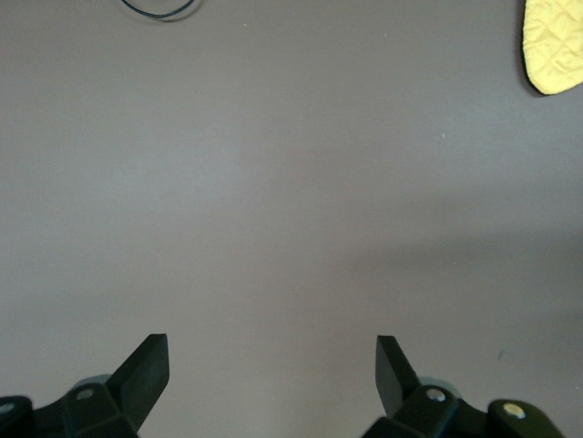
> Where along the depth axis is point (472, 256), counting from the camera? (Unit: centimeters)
57.2 cm
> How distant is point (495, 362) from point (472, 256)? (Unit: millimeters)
187 mm
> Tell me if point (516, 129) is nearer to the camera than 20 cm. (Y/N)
N
